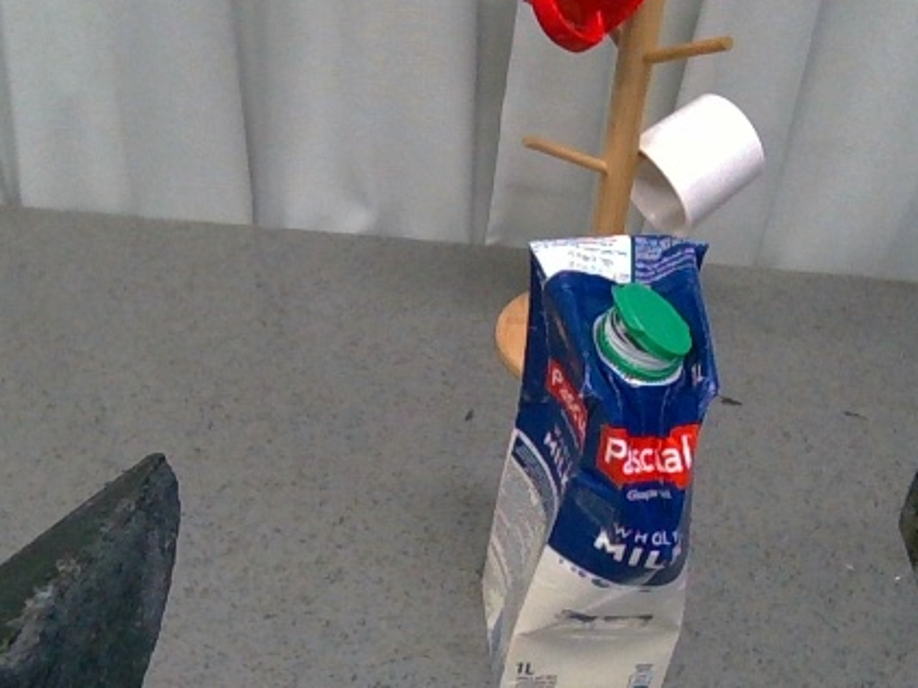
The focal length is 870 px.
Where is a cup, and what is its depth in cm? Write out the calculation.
Pixel: (703, 153)
Endpoints: (636, 203), (747, 119)
Apparent size = √((747 − 636)² + (203 − 119)²) = 139 px
True size ≈ 8.5 cm
Depth = focal length × true size ÷ apparent size = 870 × 8.5 ÷ 139 = 53.2 cm
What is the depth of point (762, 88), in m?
0.631
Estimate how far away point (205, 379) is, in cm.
55.8
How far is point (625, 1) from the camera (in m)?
0.438
